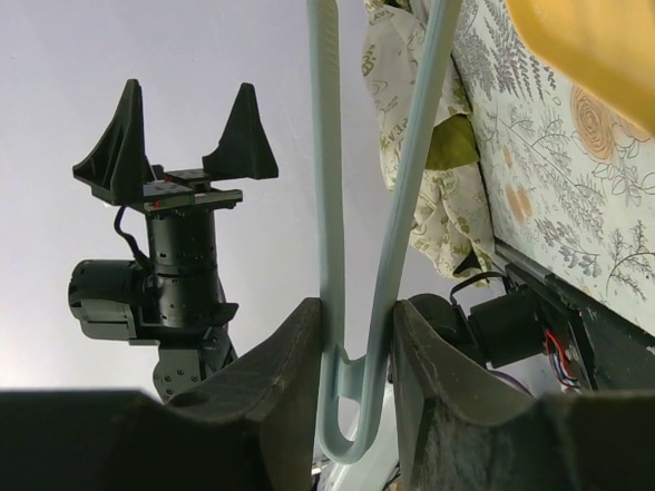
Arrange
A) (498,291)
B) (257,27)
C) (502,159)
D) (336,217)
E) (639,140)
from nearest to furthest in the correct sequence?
(336,217), (639,140), (502,159), (498,291), (257,27)

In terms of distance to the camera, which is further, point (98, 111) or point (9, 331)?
point (9, 331)

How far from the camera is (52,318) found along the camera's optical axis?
868mm

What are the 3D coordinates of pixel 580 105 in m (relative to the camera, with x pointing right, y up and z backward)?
(0.121, 0.067, -0.222)

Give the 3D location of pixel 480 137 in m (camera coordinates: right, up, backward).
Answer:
(0.151, 0.106, -0.465)

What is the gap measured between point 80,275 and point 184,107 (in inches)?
16.05

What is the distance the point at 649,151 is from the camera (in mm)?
177

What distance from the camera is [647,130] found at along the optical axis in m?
0.146

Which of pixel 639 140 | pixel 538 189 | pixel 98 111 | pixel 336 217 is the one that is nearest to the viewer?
pixel 336 217

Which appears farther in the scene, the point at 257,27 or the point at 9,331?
the point at 9,331

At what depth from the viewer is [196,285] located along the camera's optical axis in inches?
16.99

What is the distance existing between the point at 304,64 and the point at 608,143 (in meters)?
0.597

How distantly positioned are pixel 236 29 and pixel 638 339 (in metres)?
0.688

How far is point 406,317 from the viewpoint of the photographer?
12.0 centimetres

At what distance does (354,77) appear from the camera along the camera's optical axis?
2.407 ft

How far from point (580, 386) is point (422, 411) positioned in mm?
369

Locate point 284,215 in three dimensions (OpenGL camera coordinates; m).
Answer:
(-0.067, 0.048, -0.781)

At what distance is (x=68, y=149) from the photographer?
79.9 cm

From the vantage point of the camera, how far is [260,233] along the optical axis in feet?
2.592

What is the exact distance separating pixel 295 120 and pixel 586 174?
0.563m

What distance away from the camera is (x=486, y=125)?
16.70 inches

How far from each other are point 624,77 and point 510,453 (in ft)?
0.572
